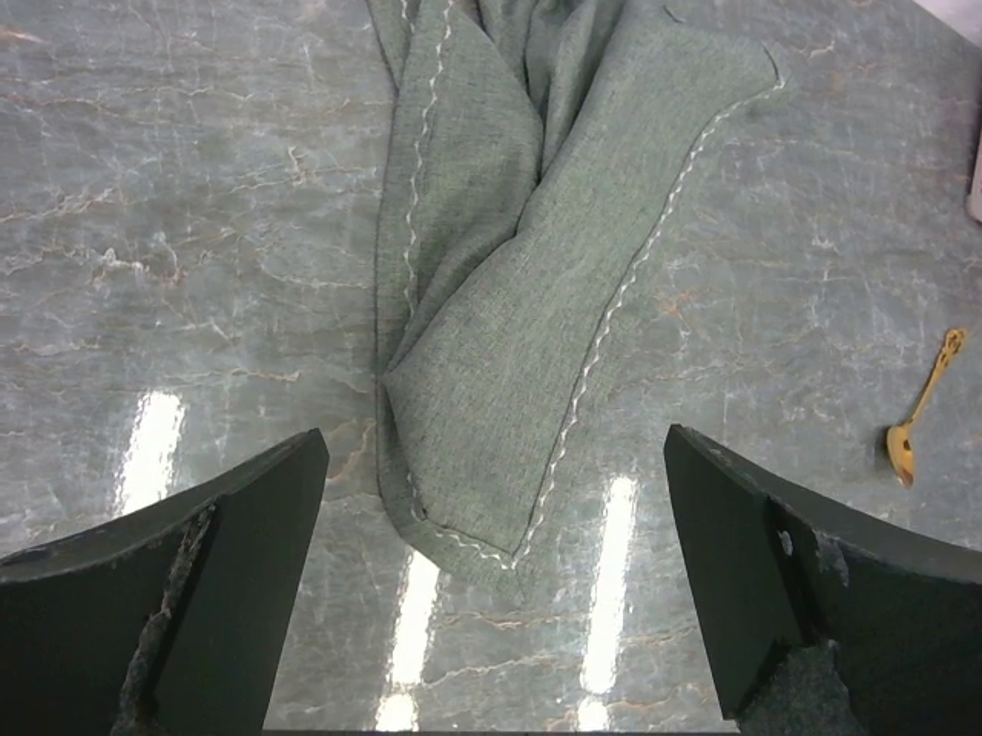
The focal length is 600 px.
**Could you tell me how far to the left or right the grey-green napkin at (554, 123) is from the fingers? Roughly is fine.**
right: 0.04 m

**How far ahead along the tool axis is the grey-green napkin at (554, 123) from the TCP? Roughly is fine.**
0.29 m

